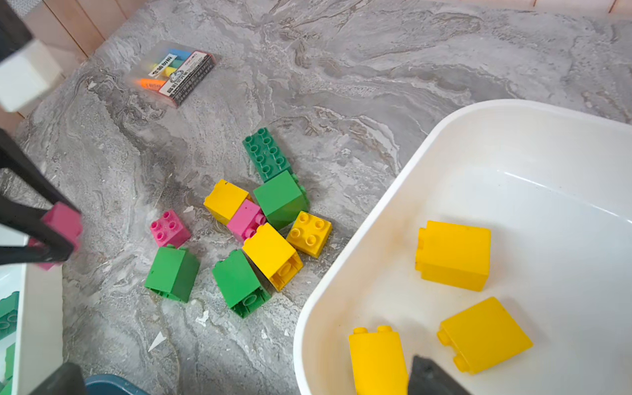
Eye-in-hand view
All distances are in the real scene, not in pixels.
Please determine how far apart the spot at 126,23 and the spot at 590,258 are. Tell me briefly.
Somewhere around 78.3 cm.
With the spot at 363,386 as zero, what's the depth of the spot at 294,136? Answer in a sentence.
It's 15.8 cm farther away.
Depth estimate for the spot at 126,23, please. Answer in a sentence.
It's roughly 63.0 cm from the lens.
Check: the spot at 219,380 nearer than 19 cm to camera? Reply YES or NO.
NO.
What distance separates the spot at 219,380 from the spot at 363,386? Answer in a sentence.
They're about 12.0 cm apart.
What is the distance between the spot at 558,381 and the spot at 294,136, measured point to point? Tell me briefly.
Best guess: 27.7 cm.
I want to know how far the spot at 228,77 is from the camera. Tell me briefly.
Looks like 46.2 cm.
